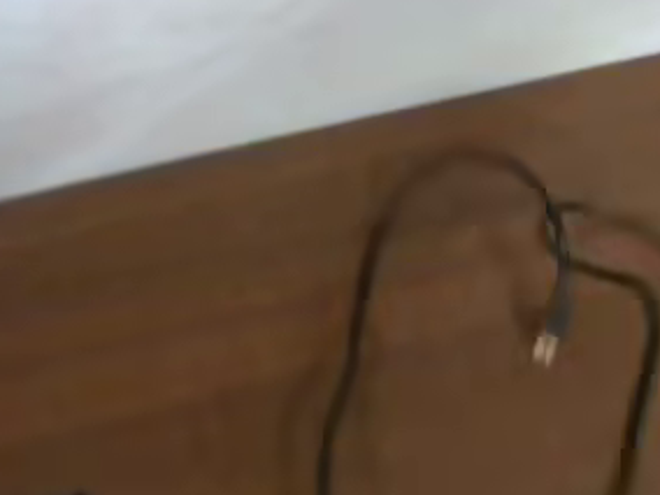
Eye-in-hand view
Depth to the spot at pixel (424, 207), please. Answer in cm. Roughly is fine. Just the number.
46

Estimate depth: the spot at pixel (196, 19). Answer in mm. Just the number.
387

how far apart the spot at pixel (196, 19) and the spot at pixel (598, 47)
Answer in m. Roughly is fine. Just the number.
0.25

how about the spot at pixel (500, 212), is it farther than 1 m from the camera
No.

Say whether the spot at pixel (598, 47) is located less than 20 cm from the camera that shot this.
No.

